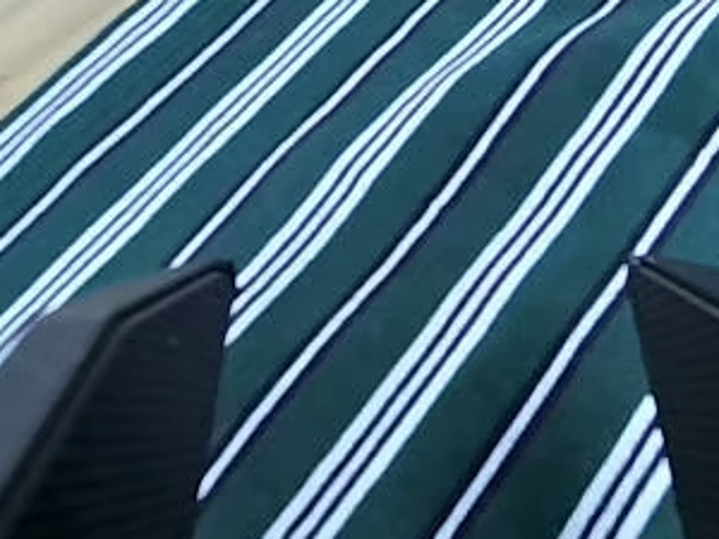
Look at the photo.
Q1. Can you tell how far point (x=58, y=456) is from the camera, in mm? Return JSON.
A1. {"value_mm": 59}

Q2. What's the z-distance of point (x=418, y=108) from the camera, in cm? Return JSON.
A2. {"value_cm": 15.4}

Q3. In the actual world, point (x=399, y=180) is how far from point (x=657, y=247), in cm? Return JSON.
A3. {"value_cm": 5.0}

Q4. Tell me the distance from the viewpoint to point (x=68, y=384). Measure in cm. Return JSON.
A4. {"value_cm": 6.3}

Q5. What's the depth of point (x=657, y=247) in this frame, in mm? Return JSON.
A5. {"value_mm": 129}

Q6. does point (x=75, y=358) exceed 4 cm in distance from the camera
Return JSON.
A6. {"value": true}

